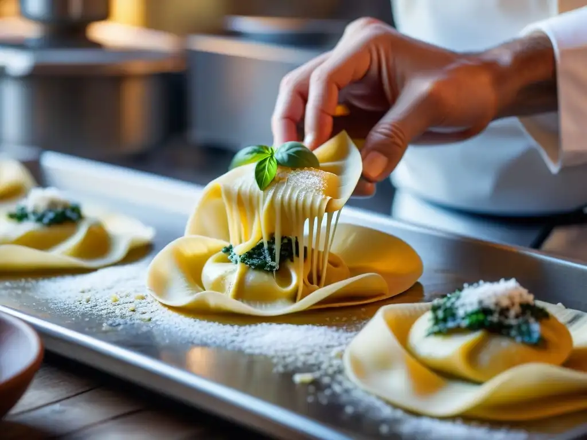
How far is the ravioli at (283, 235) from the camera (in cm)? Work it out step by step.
Edge pixels: (168, 306), (387, 233)
Physical size: about 11.5 cm
Size in the image = sqrt((387 - 168)^2 + (306 - 233)^2) = 231 px
Focal length: about 1070 px
Distance from the camera = focal length * physical size / size in the image = 1070 * 11.5 / 231 = 53.3 cm
